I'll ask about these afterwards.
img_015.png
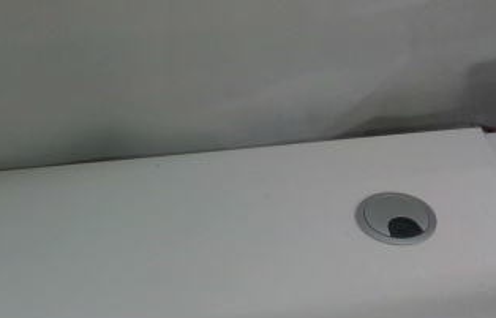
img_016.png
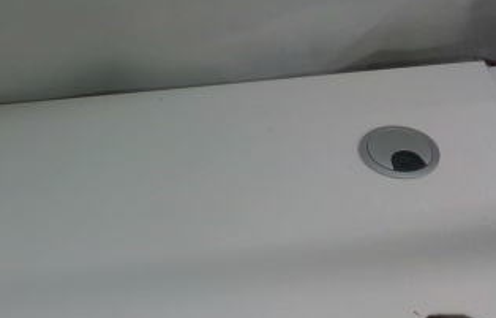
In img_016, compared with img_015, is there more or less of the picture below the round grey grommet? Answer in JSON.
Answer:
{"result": "more"}
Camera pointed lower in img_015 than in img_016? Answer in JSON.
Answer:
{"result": "no"}
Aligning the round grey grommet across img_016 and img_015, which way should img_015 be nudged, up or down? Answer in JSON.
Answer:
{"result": "up"}
